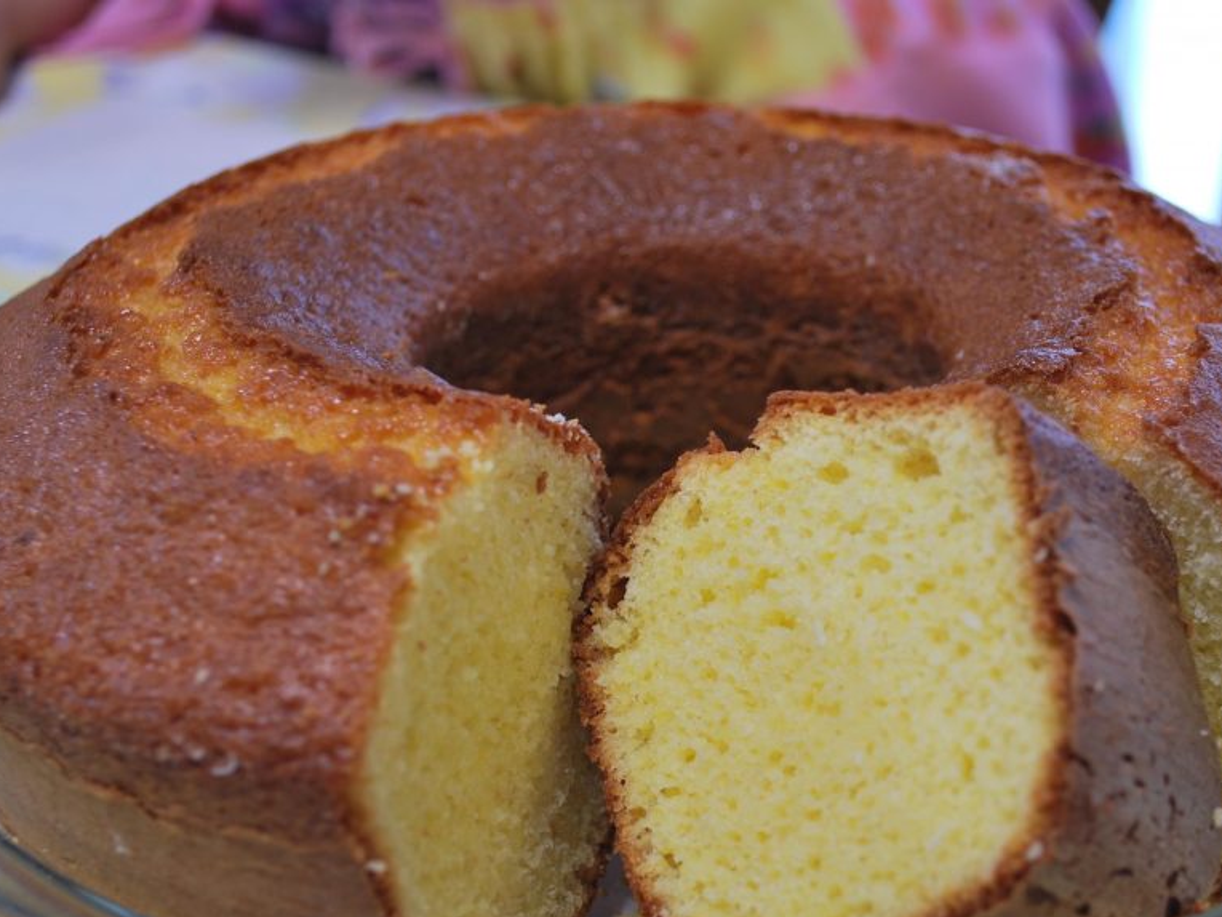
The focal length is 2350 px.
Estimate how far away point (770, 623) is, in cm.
34.9
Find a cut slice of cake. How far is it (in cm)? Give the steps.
Position in the image: (896, 700)
Opposite edges: (592, 616), (1221, 789)
Span in pixels = √((1221 − 592)² + (789 − 616)²) = 652 px
True span ≈ 9.3 cm
Distance from the camera = focal length × true span ÷ span in pixels = 2350 × 9.3 ÷ 652 = 33.5 cm
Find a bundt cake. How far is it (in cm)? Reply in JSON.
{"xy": [424, 532], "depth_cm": 33.3}
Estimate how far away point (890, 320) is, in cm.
42.0
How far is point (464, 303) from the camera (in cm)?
41.4
